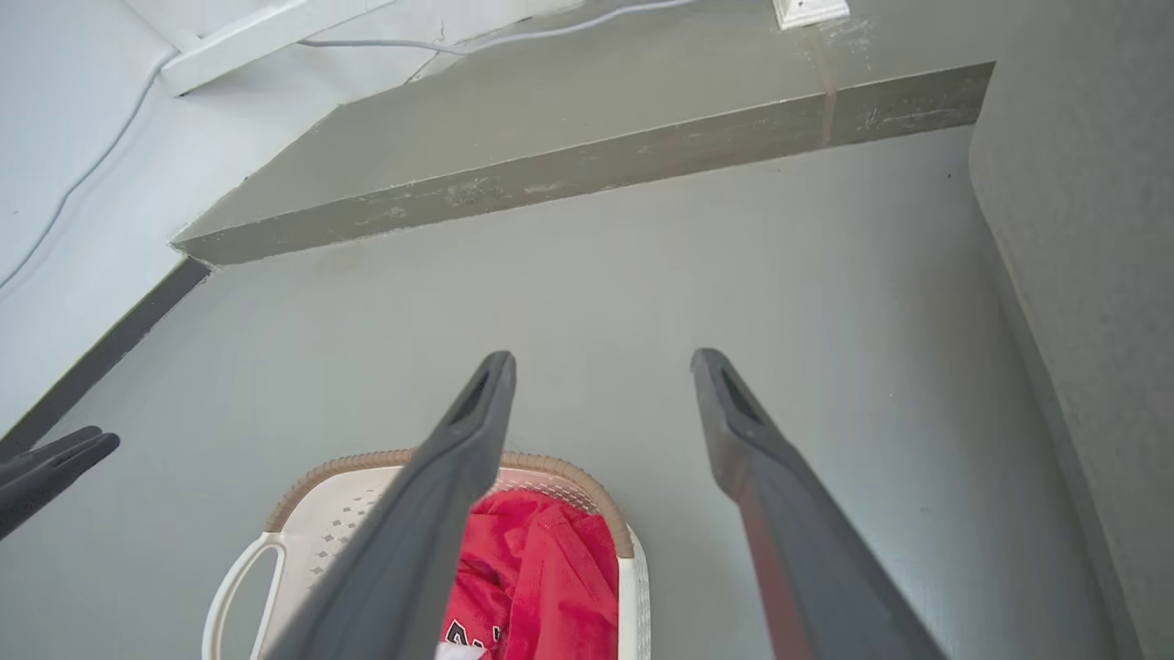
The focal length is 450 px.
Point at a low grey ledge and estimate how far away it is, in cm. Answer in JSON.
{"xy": [587, 165], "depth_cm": 52.4}
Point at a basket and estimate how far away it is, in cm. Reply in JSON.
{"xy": [367, 459], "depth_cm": 32.7}
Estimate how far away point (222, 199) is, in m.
0.741
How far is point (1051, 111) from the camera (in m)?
0.218
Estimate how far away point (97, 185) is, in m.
0.624
